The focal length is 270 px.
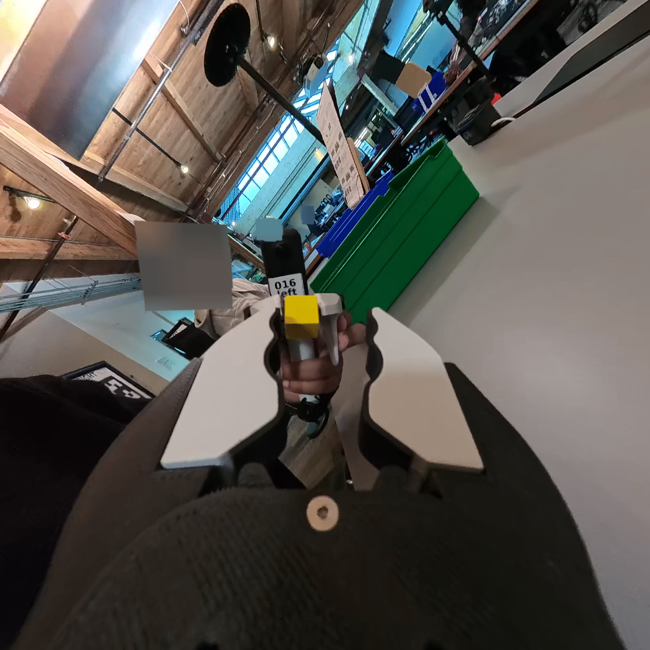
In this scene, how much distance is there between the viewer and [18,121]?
2.044 m

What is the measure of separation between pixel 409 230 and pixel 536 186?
15.0cm

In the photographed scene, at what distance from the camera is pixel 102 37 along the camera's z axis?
1755 mm

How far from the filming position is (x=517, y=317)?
216mm

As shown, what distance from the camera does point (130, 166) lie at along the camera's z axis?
3.887 meters

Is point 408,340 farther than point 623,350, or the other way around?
point 623,350

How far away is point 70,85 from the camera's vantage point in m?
1.786

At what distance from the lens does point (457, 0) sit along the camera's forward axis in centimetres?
201.0

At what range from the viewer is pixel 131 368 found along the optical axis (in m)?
3.665

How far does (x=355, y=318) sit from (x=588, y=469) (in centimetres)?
31.0

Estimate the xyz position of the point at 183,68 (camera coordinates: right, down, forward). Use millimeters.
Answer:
(-1814, -3304, 3509)

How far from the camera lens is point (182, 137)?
439.8 centimetres

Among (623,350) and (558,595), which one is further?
(623,350)

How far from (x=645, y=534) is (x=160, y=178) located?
233.96 inches

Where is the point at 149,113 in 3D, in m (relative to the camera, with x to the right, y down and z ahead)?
(-2.279, -2.740, 3.534)

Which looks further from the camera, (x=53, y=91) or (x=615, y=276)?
(x=53, y=91)

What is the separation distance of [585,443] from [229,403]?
169 mm

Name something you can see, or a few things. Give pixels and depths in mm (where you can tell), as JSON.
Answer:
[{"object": "green bin", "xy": [397, 228], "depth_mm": 398}, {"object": "blue bin", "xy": [355, 218]}, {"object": "cube", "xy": [301, 317], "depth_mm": 159}]
